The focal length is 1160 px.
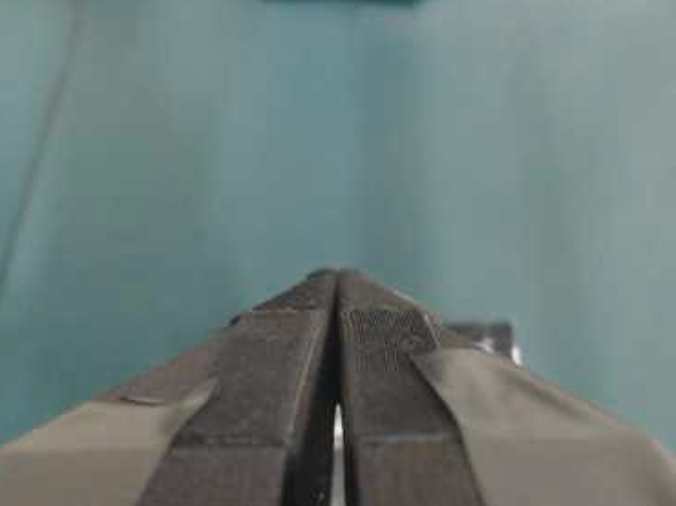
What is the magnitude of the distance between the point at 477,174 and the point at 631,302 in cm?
8.2

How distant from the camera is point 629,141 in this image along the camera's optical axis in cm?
46.5

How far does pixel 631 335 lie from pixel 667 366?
0.66 inches

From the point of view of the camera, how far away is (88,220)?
1.428 feet

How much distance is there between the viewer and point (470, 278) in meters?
0.412

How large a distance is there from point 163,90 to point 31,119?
0.057 m

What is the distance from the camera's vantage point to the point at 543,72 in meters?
0.497

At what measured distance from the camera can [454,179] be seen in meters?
0.448

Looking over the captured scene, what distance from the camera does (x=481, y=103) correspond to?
18.97 inches

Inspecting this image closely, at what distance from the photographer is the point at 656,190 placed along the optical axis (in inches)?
17.50

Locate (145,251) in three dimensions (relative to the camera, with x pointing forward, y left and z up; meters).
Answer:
(0.422, 0.070, 0.001)

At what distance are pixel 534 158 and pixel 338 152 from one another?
77 millimetres

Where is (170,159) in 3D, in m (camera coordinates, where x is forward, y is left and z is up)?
(0.458, 0.066, 0.037)

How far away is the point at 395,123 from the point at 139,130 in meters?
0.103

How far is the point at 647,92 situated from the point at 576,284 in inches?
4.73

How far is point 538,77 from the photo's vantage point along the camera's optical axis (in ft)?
1.623

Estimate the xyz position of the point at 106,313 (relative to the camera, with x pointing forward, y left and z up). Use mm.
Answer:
(402, 79, -21)

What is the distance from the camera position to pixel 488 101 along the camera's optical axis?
19.01 inches
